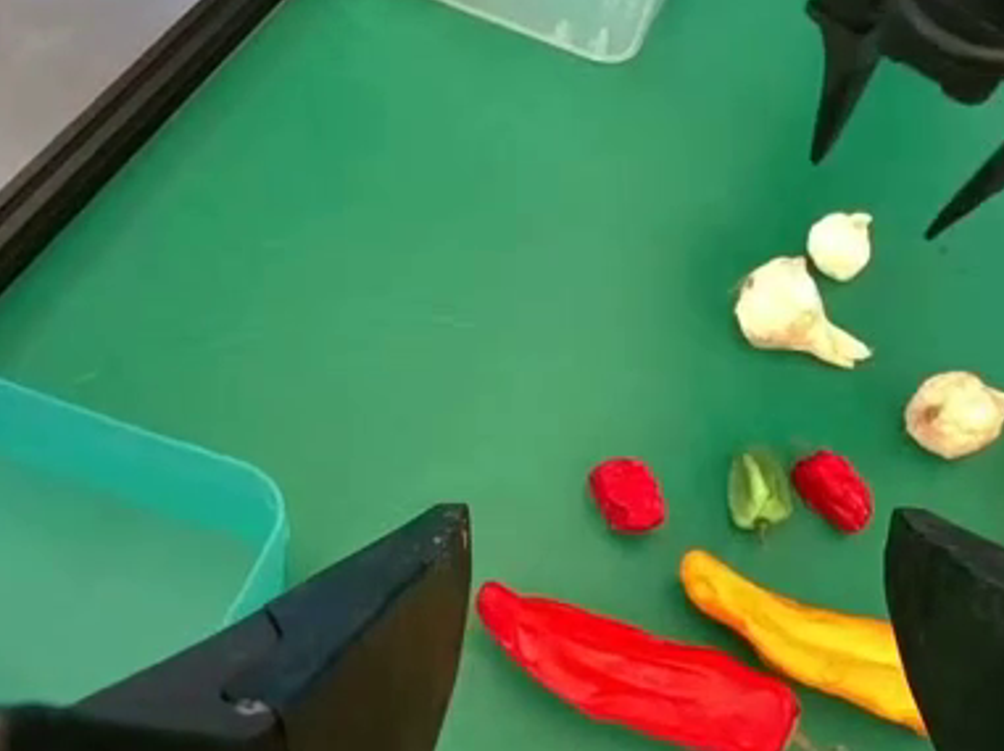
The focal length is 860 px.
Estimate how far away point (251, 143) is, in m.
0.427
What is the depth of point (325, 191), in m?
0.420
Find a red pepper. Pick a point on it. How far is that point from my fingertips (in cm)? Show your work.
Where the fingertips would meet: pixel (687, 540), depth ≈ 11.0 cm
Red pepper: pixel (662, 686), depth ≈ 30.5 cm
Ahead = object depth − fingertip depth = 30.5 − 11.0 = 19.5 cm
Right of the fingertips ≈ 0.9 cm
Down from the fingertips ≈ 8.6 cm
Distance = √(ahead² + right² + down²) = √(19.5² + 0.9² + 8.6²) = 21.3 cm
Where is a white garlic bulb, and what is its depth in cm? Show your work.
Location: (839, 238)
Opposite edges: (839, 214), (839, 280)
Apparent size = 280 − 214 = 66 px
Actual size ≈ 3.5 cm
Depth = focal length × actual size / apparent size = 860 × 3.5 / 66 = 45.6 cm
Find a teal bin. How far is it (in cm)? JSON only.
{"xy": [11, 544], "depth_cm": 31.1}
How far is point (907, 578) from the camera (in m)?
0.101
